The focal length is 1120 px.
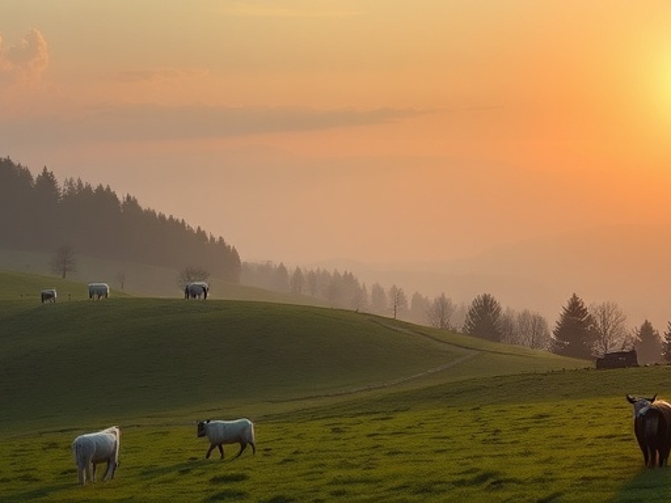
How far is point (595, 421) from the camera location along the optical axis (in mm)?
51877

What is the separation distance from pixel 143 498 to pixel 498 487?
1179 centimetres

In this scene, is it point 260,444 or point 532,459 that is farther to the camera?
point 260,444

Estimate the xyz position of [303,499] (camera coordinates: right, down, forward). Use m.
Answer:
(-0.98, 7.74, 35.22)

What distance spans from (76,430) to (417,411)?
24.3 metres

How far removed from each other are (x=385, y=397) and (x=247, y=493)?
42943mm

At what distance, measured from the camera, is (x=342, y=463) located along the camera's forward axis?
141ft

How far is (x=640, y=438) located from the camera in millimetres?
34841

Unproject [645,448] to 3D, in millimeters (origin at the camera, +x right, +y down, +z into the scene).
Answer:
(9856, 6306, 34882)

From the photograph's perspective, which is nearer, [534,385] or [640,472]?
[640,472]

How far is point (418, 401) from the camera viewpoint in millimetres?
74542

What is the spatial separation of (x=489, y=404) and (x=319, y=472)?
30.0 metres

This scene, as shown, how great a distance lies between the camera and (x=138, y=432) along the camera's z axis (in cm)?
6597

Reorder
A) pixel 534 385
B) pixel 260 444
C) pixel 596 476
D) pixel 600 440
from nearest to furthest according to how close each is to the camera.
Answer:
1. pixel 596 476
2. pixel 600 440
3. pixel 260 444
4. pixel 534 385

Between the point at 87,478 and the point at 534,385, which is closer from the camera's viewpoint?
the point at 87,478

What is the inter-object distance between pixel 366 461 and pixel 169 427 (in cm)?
3032

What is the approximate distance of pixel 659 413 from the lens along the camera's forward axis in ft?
112

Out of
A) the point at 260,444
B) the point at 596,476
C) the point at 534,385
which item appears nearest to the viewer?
the point at 596,476

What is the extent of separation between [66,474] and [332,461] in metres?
11.0

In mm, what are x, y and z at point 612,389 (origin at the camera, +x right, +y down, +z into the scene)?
(18356, 9204, 72878)

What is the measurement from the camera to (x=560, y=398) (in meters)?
69.9

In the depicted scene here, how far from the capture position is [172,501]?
36.7m

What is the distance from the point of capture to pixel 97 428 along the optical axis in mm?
75832
